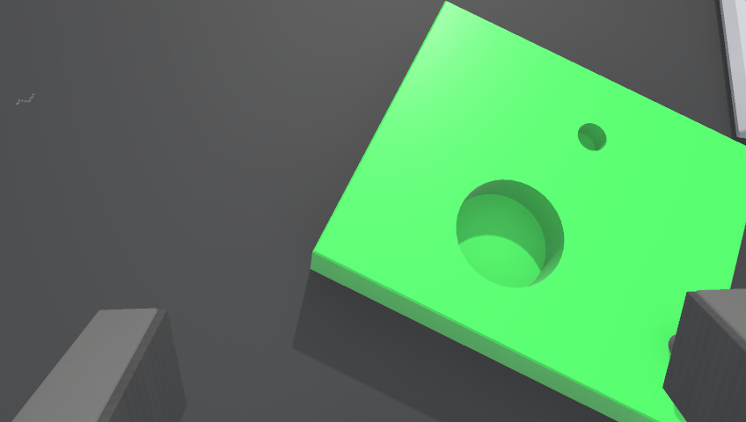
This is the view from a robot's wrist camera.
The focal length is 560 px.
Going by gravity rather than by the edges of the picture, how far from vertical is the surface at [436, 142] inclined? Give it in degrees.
90

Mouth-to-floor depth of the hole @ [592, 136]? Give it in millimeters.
7

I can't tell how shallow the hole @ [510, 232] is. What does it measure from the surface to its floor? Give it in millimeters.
12

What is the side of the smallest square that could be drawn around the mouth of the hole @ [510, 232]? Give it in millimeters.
30

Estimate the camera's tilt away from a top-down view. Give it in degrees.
20

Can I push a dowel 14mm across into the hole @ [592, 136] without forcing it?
no

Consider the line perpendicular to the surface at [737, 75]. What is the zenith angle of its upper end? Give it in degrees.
60

